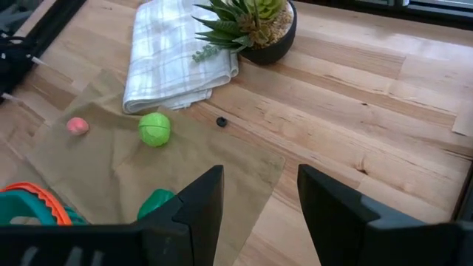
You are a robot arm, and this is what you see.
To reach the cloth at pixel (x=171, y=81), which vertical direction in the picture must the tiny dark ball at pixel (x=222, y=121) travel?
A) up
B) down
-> A)
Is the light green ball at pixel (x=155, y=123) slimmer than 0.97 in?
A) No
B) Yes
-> A)
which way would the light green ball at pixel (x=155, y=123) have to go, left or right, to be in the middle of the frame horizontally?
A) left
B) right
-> B)
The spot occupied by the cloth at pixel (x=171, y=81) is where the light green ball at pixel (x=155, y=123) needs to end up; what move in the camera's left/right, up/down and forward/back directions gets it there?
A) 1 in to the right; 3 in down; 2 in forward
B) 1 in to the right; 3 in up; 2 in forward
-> B)
